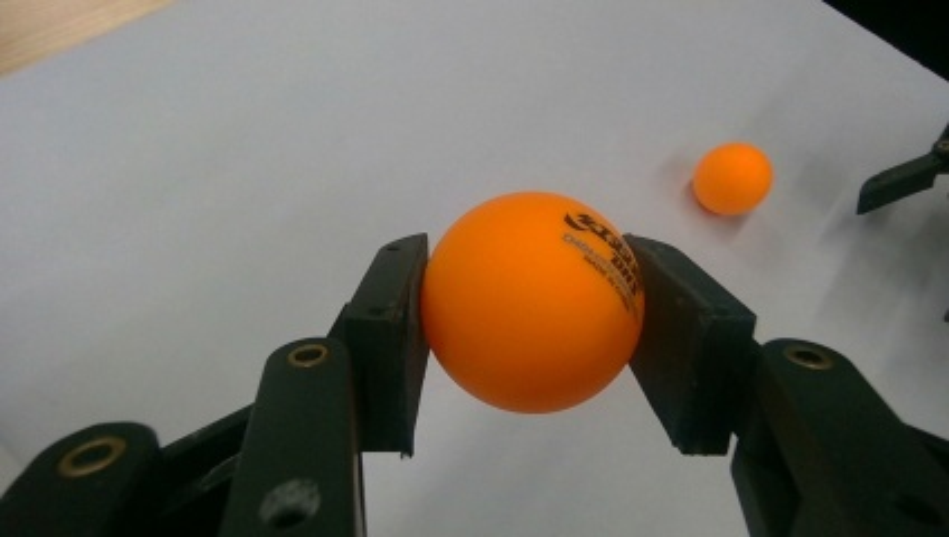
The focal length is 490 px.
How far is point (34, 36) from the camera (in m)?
0.274
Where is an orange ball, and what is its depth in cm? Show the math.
Pixel: (733, 173)
Endpoints: (731, 144), (731, 213)
Span in the image = 213 − 144 = 69 px
Actual span ≈ 3.8 cm
Distance from the camera = focal length × actual span ÷ span in the image = 490 × 3.8 ÷ 69 = 27.0 cm
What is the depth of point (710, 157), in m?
0.268
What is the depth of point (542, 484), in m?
0.205
